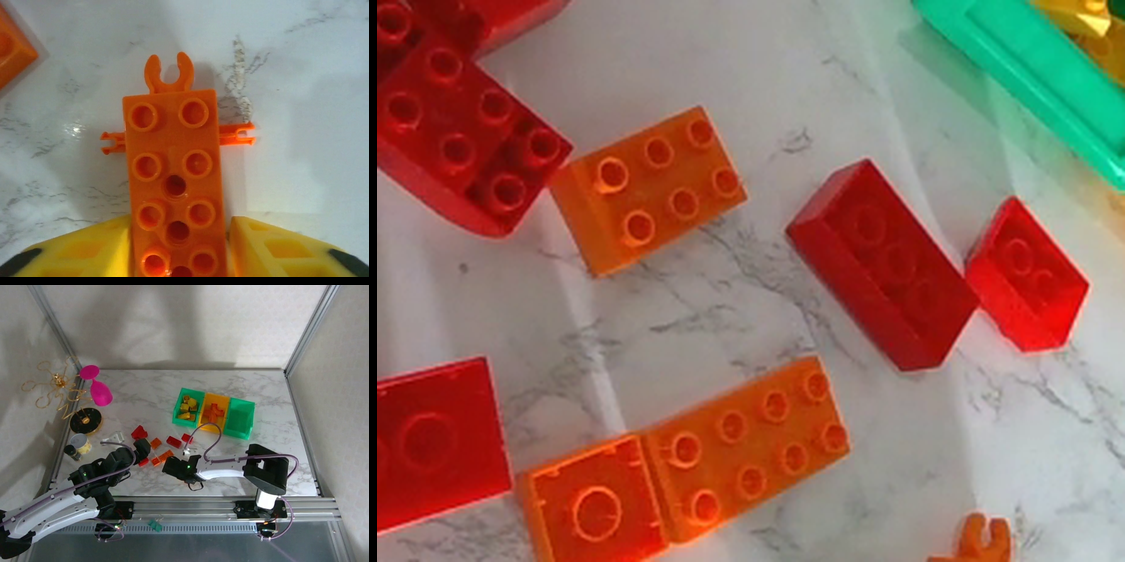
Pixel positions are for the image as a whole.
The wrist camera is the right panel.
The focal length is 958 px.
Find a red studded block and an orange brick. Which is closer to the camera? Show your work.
Red studded block: pixel (439, 111), depth ≈ 23.7 cm
Orange brick: pixel (648, 186), depth ≈ 26.5 cm
Depths: 23.7 < 26.5
Closer to the camera: red studded block
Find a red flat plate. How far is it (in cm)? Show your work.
Pixel: (405, 448)
Edge pixels: (382, 382), (414, 522)
Size in pixels = √((414 − 382)² + (522 − 382)²) = 144 px
Actual size ≈ 3.1 cm
Distance from the camera = focal length × actual size / size in pixels = 958 × 3.1 / 144 = 20.6 cm
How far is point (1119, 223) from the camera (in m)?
0.414
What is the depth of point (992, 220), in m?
0.349
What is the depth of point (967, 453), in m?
0.330
